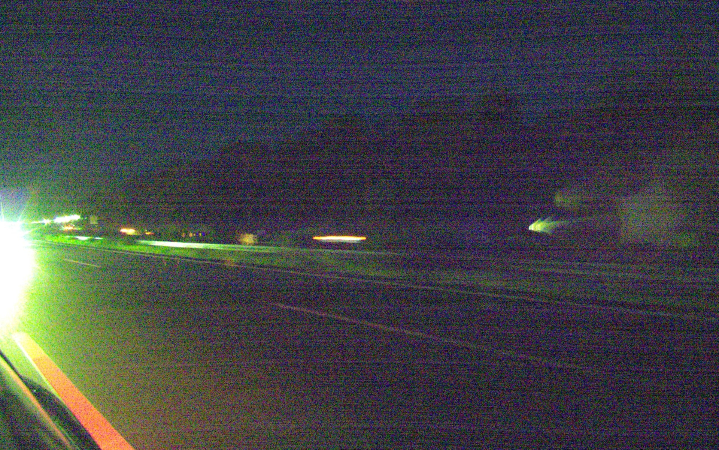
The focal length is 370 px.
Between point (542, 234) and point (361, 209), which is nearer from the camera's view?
point (542, 234)

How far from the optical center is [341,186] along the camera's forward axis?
4680 cm

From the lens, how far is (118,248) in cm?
3118

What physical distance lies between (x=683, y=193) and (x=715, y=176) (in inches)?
72.3

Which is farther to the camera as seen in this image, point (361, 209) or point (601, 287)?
point (361, 209)

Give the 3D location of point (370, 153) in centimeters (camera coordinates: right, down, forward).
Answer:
(210, -888, 4835)

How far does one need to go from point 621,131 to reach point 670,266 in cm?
2658

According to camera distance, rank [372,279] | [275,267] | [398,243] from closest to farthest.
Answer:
[372,279] → [398,243] → [275,267]

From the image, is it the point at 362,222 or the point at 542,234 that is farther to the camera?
the point at 362,222

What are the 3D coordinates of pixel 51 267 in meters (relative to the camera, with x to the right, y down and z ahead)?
(-12.61, 1.79, 15.58)

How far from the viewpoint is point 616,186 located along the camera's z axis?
91.8 feet

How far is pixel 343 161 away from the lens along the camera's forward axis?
49168 millimetres

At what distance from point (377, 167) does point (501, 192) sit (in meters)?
16.1

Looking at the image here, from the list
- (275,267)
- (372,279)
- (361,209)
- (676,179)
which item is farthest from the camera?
(361,209)

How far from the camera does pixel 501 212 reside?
33777mm

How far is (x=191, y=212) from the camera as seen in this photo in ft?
251

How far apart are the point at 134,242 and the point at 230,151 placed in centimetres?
4499

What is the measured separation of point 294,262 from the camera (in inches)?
616

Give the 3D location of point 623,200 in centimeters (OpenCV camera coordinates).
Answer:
(1991, -169, 2763)

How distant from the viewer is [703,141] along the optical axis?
2509 centimetres

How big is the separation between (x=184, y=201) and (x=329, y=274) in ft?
248

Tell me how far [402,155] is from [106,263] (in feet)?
110

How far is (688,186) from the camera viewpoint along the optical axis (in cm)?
2507
